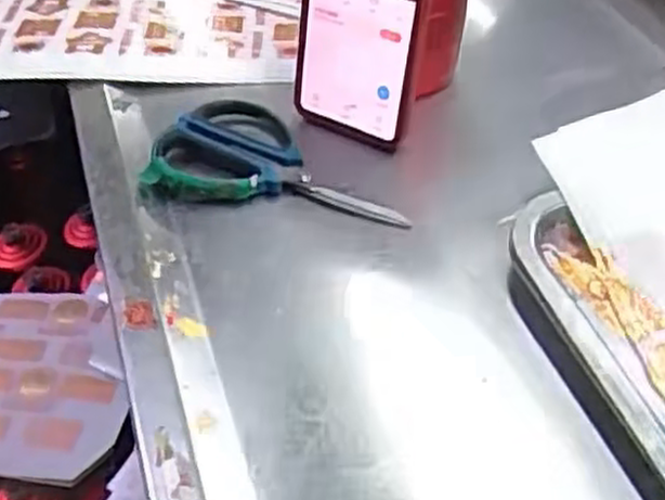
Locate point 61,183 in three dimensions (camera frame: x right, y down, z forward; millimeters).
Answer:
(-375, -92, 1145)

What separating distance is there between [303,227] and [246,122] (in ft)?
0.315

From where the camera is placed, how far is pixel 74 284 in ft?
3.354

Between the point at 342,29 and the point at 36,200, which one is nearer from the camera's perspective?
the point at 342,29

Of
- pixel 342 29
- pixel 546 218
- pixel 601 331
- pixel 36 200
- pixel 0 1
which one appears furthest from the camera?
pixel 36 200

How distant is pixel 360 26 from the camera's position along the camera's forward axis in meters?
0.500

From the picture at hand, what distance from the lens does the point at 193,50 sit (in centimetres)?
61.5

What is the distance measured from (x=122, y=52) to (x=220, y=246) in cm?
20.5

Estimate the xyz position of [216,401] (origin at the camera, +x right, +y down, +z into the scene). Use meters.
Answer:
(-0.056, 0.072, 0.397)

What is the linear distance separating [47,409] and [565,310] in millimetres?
637

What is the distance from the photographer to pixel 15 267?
42.42 inches

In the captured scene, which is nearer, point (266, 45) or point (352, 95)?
point (352, 95)

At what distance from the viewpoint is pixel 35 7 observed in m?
0.649

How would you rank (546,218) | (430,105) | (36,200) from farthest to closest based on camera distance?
(36,200)
(430,105)
(546,218)

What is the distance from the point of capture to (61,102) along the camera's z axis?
3.714ft

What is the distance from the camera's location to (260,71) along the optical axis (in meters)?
0.601

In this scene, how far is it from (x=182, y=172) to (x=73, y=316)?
51.8cm

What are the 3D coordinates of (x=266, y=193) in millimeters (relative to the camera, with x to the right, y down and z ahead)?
(-39, -34, 497)

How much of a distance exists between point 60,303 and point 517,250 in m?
0.682

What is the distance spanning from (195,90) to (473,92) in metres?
0.207

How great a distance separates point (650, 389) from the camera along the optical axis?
1.292 ft

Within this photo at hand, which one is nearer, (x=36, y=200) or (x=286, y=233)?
(x=286, y=233)

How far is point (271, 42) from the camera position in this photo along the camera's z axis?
62.5cm
